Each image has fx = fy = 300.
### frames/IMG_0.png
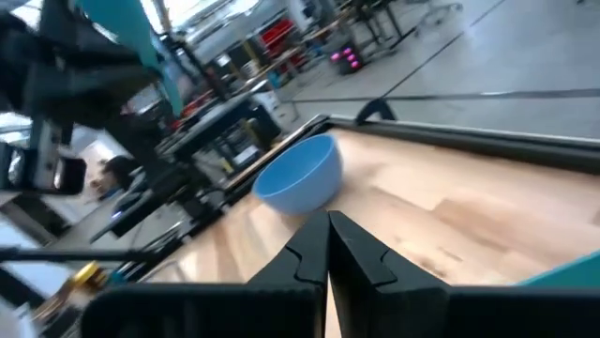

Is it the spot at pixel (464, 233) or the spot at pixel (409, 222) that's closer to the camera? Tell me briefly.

The spot at pixel (464, 233) is closer.

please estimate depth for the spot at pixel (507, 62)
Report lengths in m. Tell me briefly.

Its depth is about 2.42 metres.

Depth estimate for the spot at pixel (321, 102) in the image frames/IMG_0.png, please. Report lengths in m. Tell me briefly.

It's about 4.62 metres away.

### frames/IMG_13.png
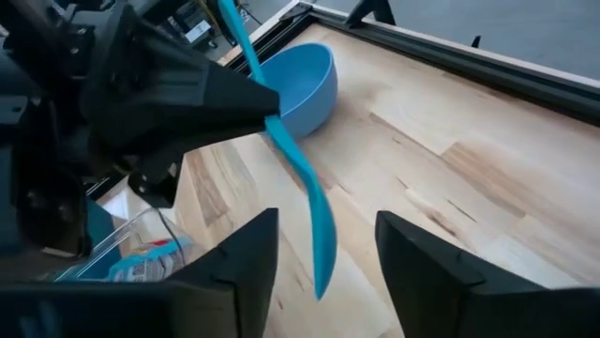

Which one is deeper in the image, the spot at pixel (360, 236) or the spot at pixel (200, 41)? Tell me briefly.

The spot at pixel (200, 41) is further away.

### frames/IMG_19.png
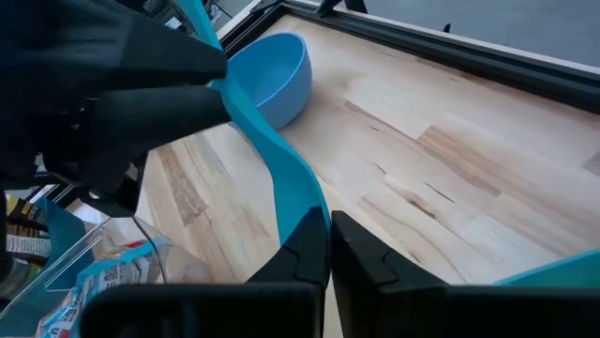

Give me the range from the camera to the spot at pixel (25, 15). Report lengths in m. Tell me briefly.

About 0.10 metres.

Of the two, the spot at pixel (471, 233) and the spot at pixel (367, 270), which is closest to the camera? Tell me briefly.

Should be the spot at pixel (367, 270).

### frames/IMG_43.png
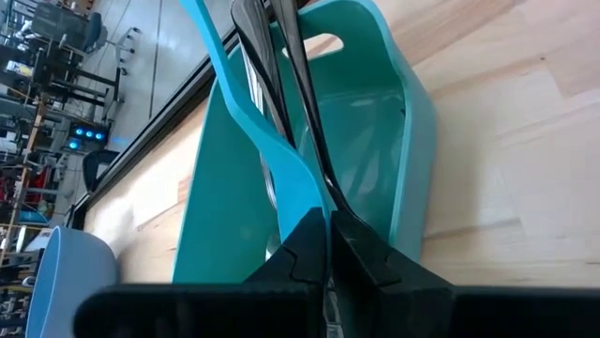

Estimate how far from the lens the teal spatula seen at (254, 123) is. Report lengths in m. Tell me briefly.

The camera is 0.12 metres from the teal spatula seen at (254, 123).

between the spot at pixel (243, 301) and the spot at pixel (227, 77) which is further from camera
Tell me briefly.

The more distant is the spot at pixel (227, 77).

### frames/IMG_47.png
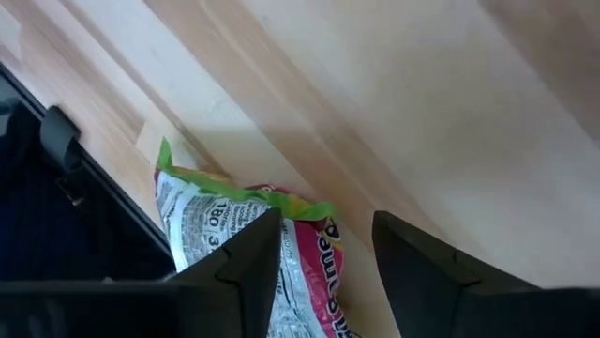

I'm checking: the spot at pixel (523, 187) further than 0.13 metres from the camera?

nope

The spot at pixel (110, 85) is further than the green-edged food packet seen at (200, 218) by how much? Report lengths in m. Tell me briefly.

0.05 metres more distance.

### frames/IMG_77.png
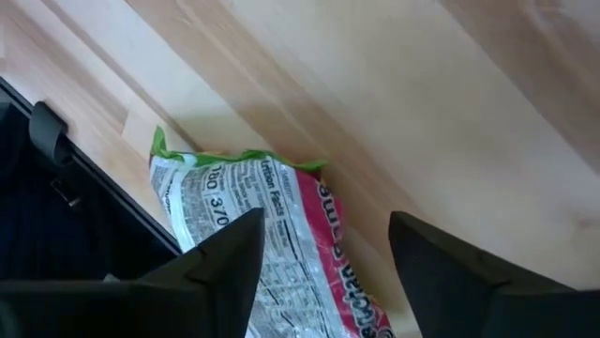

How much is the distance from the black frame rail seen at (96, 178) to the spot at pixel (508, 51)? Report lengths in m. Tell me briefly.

Best guess: 0.28 metres.

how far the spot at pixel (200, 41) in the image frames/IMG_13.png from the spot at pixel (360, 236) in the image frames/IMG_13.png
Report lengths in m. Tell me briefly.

About 3.37 metres apart.

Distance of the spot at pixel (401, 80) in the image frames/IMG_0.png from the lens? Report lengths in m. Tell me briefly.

3.47 metres.

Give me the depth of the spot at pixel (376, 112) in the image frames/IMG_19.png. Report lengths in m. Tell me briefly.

That's 0.35 metres.

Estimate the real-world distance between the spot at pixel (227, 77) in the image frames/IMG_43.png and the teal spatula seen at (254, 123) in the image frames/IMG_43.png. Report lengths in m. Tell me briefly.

Roughly 0.02 metres in a straight line.

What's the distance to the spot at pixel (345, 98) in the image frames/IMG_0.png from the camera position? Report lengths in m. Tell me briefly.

That's 4.16 metres.

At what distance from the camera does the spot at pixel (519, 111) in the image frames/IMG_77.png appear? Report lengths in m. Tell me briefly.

The depth is 0.10 metres.

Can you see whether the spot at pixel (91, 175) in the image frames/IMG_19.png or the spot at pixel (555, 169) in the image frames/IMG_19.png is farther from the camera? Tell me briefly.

The spot at pixel (555, 169) in the image frames/IMG_19.png sits farther back.

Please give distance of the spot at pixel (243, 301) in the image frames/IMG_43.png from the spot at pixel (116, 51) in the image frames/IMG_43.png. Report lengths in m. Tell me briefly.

approx 5.67 metres

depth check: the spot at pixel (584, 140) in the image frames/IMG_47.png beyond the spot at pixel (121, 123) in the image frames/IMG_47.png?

nope

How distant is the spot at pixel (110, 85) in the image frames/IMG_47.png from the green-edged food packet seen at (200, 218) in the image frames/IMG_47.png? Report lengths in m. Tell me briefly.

I get 0.11 metres.

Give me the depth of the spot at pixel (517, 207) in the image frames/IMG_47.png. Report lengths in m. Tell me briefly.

Approximately 0.10 metres.

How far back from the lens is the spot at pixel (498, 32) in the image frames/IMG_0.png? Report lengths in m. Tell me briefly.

Approximately 3.00 metres.

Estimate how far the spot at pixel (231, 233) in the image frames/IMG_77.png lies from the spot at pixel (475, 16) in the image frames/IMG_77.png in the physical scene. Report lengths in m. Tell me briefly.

Around 0.09 metres.

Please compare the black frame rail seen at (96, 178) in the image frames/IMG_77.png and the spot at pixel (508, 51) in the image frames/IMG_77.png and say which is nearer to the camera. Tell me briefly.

Closer: the spot at pixel (508, 51) in the image frames/IMG_77.png

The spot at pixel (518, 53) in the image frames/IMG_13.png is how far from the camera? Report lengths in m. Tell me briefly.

Its depth is about 1.44 metres.

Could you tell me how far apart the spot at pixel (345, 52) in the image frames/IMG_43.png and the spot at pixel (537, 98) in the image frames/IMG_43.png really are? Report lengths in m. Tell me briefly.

Looks like 0.07 metres.

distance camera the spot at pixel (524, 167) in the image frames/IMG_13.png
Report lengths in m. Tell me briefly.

0.26 metres from the camera.

